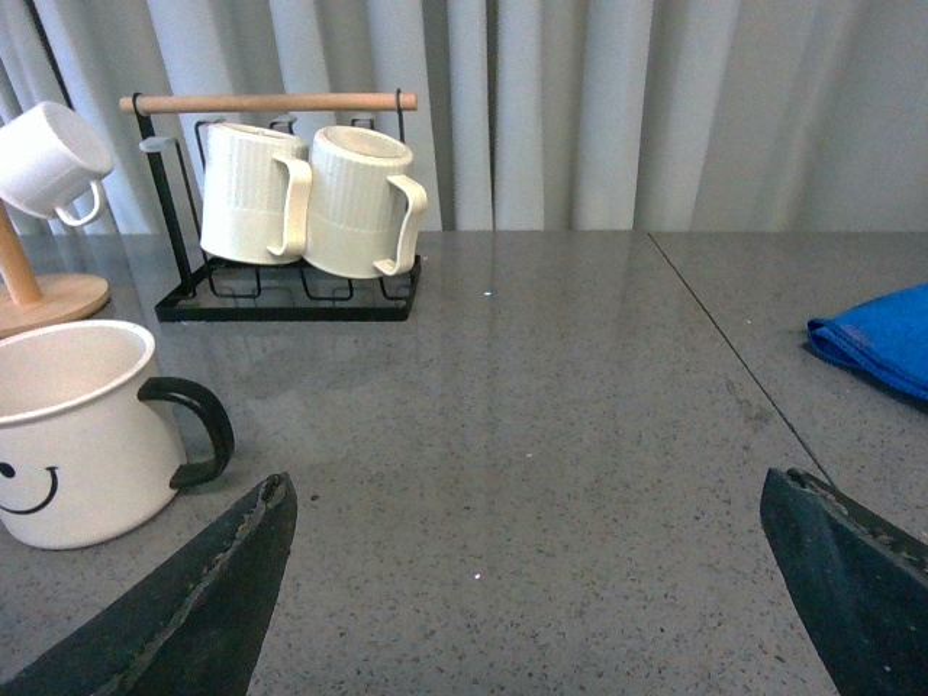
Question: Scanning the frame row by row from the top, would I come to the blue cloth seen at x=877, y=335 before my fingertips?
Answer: Yes.

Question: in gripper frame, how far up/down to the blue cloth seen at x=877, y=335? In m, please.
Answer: In the tool frame, the vertical correction needed to align with the blue cloth seen at x=877, y=335 is 0.120 m down.

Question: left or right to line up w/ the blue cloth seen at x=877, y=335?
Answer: It's right for the blue cloth seen at x=877, y=335.

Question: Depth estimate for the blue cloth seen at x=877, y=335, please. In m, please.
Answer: The blue cloth seen at x=877, y=335 sits about 0.402 m away.

